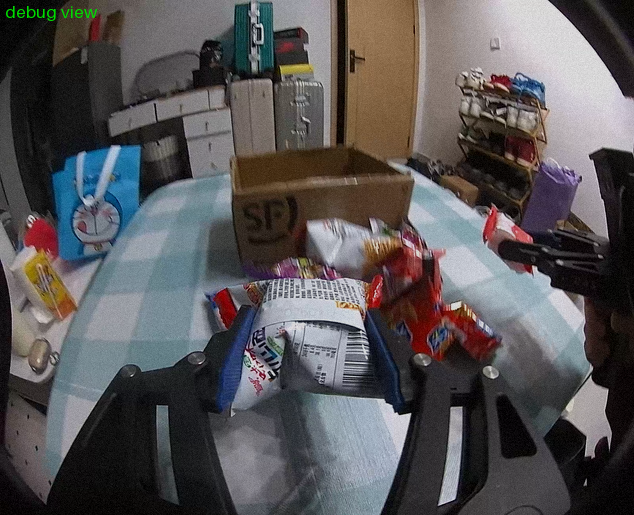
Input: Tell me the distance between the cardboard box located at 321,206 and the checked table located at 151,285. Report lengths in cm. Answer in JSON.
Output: {"estimate_cm": 29.9}
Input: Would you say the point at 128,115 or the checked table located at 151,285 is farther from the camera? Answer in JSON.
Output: {"estimate": "point at 128,115"}
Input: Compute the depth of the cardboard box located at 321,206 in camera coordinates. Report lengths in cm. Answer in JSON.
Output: {"estimate_cm": 31.1}
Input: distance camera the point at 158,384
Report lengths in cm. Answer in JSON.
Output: {"estimate_cm": 6.2}
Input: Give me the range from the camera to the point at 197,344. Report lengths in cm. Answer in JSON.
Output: {"estimate_cm": 26.0}
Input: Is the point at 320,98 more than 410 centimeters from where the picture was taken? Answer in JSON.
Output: {"estimate": false}
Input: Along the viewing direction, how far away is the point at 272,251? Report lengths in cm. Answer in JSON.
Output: {"estimate_cm": 33.4}
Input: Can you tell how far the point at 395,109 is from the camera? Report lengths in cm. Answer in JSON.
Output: {"estimate_cm": 267.6}
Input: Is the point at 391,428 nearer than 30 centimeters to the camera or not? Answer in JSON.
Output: {"estimate": true}
